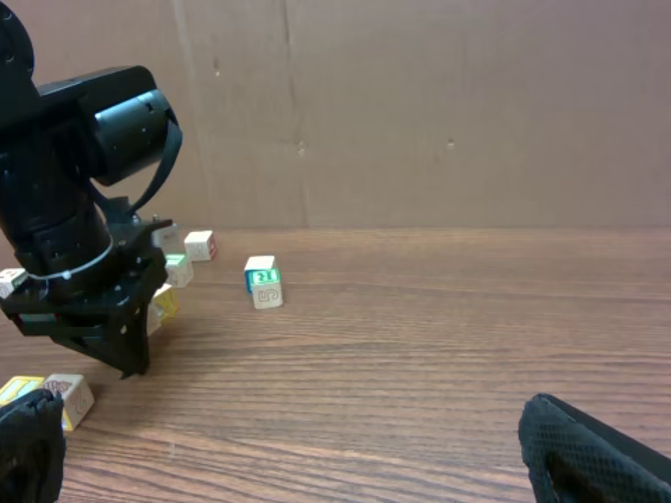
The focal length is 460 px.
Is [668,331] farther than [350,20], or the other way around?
[350,20]

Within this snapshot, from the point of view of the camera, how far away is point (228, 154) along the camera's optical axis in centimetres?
62.8

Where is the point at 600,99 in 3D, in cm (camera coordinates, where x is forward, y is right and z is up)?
(52.6, 29.7, 17.1)

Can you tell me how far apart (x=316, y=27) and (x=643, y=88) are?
0.371m

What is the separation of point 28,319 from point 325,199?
0.409 meters

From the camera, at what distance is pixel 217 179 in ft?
2.126

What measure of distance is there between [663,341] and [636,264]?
0.139 metres

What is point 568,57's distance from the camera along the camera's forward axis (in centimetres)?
51.3

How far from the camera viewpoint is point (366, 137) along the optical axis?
1.924 feet

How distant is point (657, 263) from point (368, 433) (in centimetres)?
38.6

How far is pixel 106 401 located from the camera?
359mm

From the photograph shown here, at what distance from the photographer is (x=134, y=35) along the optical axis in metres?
0.572

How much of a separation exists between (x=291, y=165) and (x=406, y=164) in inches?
6.06

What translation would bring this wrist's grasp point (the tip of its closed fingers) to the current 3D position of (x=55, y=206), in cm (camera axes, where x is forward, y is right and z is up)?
(17.1, -16.6, 6.2)

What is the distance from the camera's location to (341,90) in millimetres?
565

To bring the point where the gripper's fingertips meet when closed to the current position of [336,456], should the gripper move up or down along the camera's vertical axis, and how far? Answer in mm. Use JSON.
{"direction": "down", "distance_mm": 103}

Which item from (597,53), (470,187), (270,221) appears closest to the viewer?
(597,53)

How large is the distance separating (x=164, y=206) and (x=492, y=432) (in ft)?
1.841

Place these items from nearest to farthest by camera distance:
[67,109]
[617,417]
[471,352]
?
[67,109] → [617,417] → [471,352]

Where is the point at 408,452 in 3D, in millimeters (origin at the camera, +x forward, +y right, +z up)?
(304, 48, -133)

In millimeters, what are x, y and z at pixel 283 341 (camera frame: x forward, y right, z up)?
(419, -49, -84)

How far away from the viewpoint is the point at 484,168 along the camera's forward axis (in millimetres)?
582

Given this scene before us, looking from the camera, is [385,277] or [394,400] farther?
[385,277]

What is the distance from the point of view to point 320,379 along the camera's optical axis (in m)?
0.372

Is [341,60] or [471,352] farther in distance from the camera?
[341,60]

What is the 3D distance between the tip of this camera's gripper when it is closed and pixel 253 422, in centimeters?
26.2

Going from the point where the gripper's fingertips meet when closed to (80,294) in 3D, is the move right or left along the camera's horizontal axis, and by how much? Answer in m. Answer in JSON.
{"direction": "left", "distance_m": 0.164}
